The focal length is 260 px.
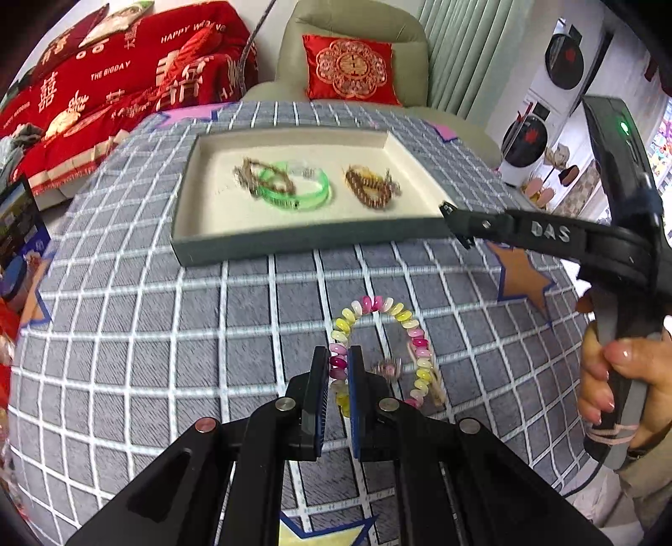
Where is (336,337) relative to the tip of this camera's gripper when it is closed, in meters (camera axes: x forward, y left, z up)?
(0.003, 0.001, 0.009)

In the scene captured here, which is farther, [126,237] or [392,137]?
[392,137]

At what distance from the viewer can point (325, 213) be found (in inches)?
9.91

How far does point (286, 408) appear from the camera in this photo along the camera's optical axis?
0.236 feet

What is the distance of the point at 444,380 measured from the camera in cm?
18.0

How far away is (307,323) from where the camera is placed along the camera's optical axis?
18.7 centimetres

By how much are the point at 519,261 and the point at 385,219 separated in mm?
216

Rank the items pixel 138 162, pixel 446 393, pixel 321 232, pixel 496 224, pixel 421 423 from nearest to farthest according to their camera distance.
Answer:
pixel 421 423 < pixel 496 224 < pixel 446 393 < pixel 321 232 < pixel 138 162

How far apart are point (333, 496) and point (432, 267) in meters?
0.21

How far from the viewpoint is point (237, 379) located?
0.15m

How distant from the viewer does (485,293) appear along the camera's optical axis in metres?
0.24

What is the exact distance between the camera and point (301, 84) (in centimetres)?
84.3

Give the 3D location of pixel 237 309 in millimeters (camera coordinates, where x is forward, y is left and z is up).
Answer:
(181, 75, -16)

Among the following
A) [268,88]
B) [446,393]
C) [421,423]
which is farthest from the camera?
[268,88]

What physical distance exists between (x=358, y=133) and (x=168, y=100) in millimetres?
780

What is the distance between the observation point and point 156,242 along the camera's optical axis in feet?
0.65

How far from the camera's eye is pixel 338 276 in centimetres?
21.4

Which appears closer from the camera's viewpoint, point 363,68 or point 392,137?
point 392,137

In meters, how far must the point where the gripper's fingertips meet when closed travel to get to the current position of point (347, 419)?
0.06

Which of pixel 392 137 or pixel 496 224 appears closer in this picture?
pixel 496 224

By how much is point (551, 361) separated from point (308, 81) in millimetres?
1178

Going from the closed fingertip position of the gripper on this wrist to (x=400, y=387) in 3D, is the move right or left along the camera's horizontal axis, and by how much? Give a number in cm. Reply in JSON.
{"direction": "right", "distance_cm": 4.4}

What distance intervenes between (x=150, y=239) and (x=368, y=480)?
0.27m

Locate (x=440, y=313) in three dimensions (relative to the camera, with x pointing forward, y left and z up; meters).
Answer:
(0.214, -0.089, -0.022)

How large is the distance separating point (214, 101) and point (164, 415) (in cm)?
92.9

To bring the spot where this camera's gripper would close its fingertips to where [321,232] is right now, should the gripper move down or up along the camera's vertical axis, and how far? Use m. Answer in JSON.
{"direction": "up", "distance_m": 0.080}

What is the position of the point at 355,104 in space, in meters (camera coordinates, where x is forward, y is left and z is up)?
(0.815, -0.063, 0.702)
